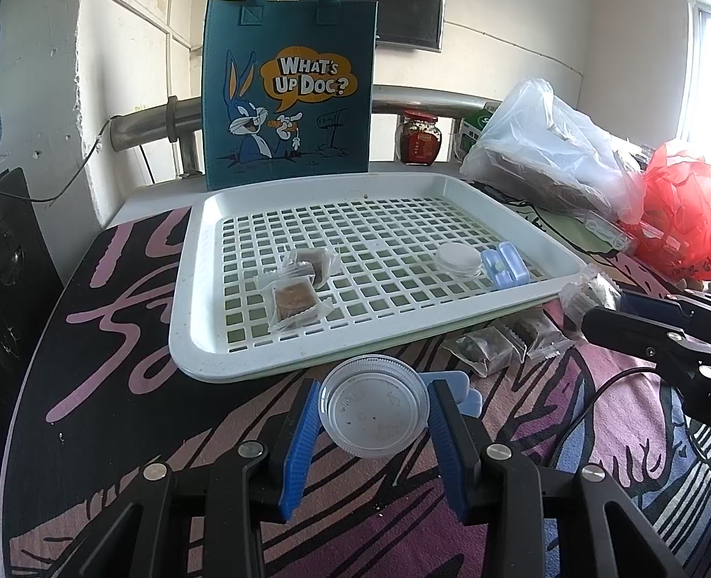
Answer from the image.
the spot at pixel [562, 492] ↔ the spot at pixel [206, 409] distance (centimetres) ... 17
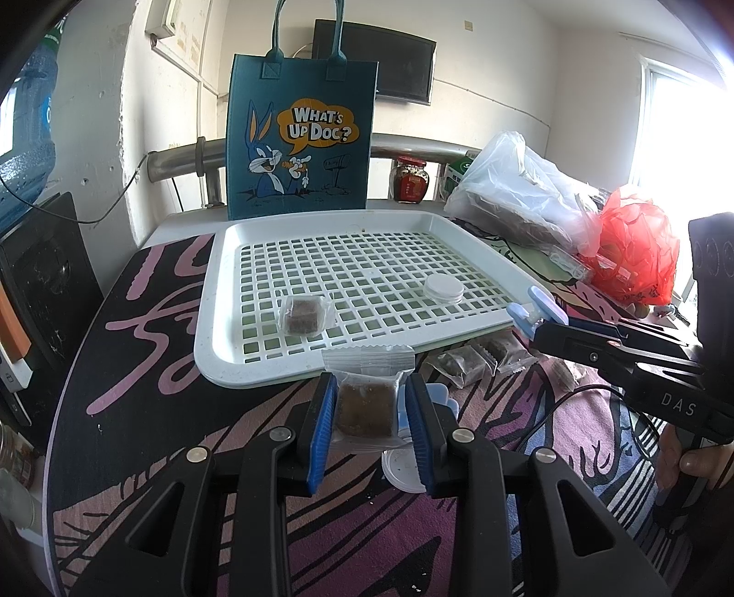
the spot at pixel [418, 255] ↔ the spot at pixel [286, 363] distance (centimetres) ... 23
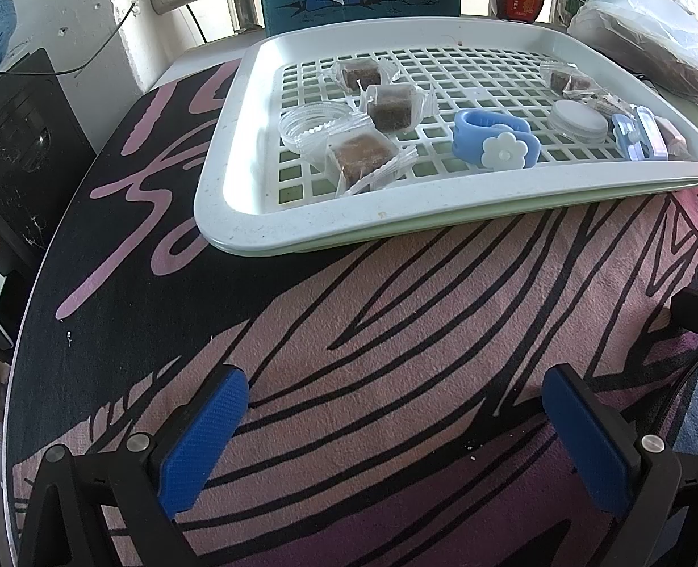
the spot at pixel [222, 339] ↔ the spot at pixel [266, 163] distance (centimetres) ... 9
